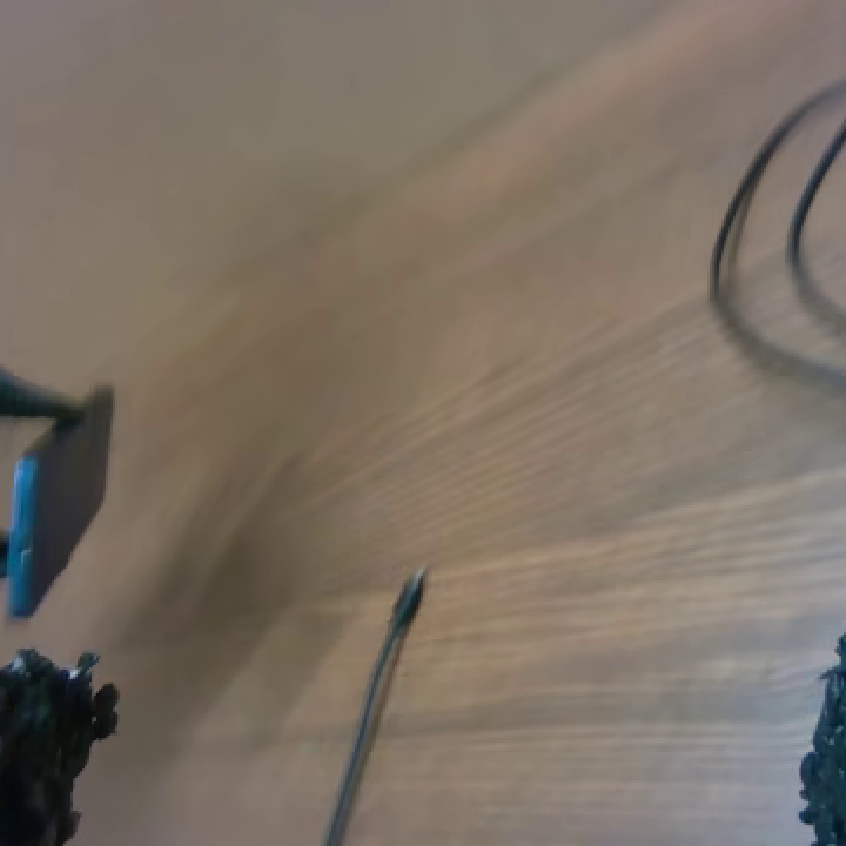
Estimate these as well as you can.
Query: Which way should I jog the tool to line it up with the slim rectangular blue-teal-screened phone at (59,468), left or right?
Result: left
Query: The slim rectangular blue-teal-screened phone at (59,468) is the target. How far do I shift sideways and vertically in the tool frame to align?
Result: 18.4 cm left, 9.4 cm down
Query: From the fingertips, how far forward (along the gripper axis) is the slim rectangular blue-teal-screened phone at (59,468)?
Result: 23.4 cm
